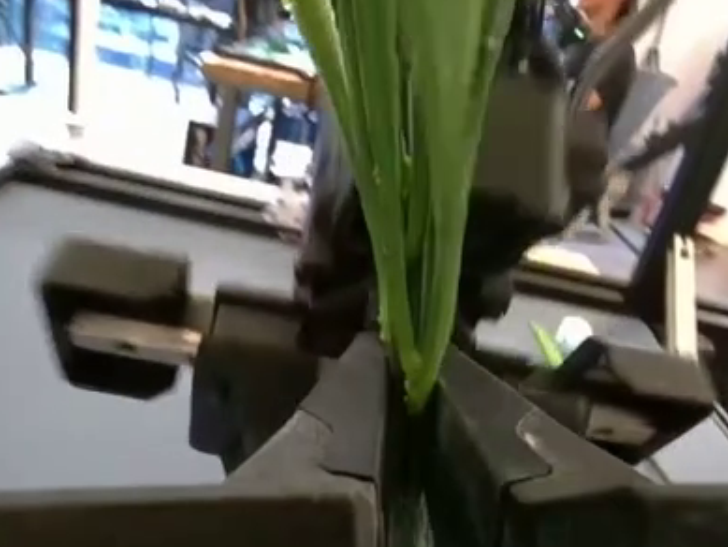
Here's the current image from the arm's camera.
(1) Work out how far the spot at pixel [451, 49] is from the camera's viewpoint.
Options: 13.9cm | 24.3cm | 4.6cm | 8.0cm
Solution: 8.0cm
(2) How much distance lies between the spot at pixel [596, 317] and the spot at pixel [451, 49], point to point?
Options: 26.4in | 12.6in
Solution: 26.4in
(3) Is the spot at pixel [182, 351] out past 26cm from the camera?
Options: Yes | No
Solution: No
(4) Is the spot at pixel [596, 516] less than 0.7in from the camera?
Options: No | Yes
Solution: No
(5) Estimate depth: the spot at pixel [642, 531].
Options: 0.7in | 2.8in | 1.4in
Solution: 1.4in
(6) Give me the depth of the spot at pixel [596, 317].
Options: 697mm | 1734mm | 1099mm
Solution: 697mm
